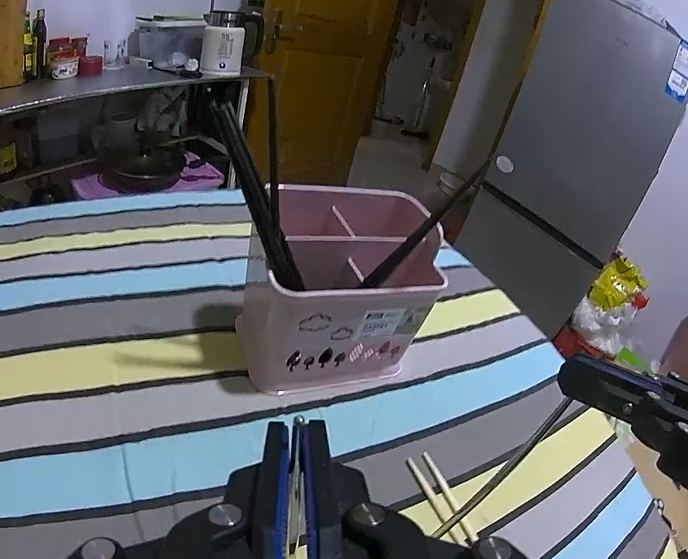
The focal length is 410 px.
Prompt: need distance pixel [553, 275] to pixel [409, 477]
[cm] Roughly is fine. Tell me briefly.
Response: Just about 111 cm.

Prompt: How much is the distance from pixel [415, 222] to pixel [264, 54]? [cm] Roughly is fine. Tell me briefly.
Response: Somewhere around 139 cm.

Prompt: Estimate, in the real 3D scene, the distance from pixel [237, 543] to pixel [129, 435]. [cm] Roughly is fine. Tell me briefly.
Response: About 24 cm apart.

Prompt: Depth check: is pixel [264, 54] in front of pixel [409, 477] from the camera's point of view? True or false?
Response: false

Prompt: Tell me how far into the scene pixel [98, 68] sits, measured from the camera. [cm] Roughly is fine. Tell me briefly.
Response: Looks like 110 cm.

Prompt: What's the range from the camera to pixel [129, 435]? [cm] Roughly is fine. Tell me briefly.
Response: Roughly 25 cm.

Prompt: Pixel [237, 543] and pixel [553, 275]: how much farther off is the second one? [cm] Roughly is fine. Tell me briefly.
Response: Roughly 113 cm farther from the camera.

